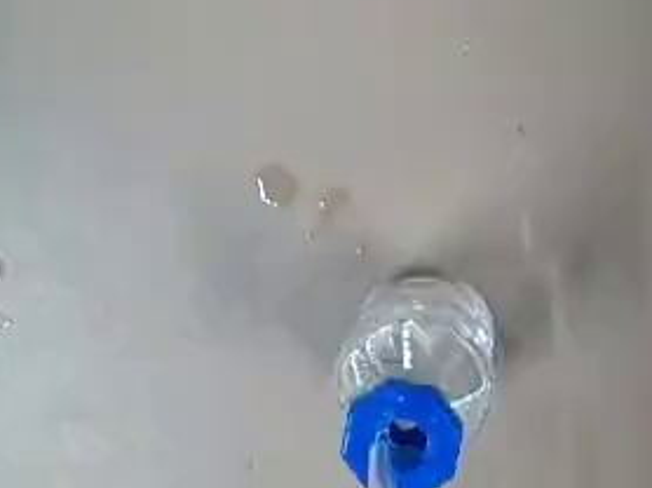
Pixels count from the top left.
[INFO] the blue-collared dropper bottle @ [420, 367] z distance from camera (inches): 11.0
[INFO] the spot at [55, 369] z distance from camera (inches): 15.7
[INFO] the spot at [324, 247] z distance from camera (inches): 14.4
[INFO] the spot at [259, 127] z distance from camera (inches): 14.2
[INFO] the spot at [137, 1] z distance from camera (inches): 14.2
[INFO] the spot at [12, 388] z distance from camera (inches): 16.0
